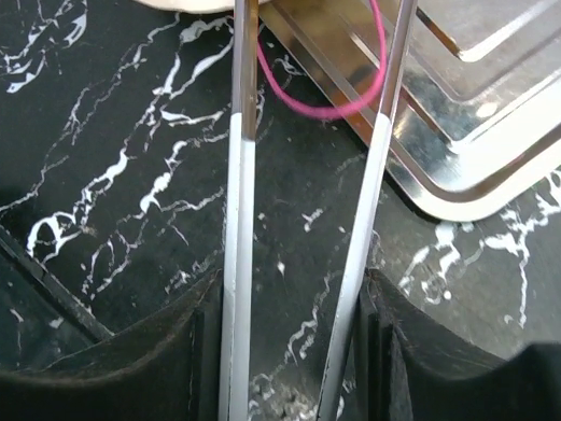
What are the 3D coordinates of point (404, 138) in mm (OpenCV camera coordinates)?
(77, -45, 285)

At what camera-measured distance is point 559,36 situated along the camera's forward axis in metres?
0.28

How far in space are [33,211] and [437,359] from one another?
0.31 m

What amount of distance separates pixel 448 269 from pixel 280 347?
107 mm

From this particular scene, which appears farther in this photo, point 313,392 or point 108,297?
point 108,297

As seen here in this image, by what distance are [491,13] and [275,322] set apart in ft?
0.79

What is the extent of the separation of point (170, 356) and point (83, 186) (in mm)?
261

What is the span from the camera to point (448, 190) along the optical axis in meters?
0.27

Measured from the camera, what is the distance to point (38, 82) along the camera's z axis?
0.35 meters

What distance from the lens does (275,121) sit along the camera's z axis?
0.30m

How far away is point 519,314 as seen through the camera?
0.812ft

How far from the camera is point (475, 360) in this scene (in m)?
0.07

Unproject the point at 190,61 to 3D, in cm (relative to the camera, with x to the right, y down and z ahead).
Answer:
(-6.1, -10.2, 32.9)

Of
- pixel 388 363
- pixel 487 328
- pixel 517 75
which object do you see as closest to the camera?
pixel 388 363

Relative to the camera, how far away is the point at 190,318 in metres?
0.10

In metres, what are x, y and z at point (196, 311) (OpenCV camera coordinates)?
(-0.019, 0.023, 0.106)

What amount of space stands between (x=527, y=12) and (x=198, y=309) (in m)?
0.30

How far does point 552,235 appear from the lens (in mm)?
255

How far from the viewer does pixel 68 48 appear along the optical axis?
350mm

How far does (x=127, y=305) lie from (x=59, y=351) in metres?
0.05

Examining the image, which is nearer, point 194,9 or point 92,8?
point 194,9

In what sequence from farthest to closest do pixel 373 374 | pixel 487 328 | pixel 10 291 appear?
pixel 10 291 → pixel 487 328 → pixel 373 374

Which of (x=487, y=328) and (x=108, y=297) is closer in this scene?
(x=487, y=328)
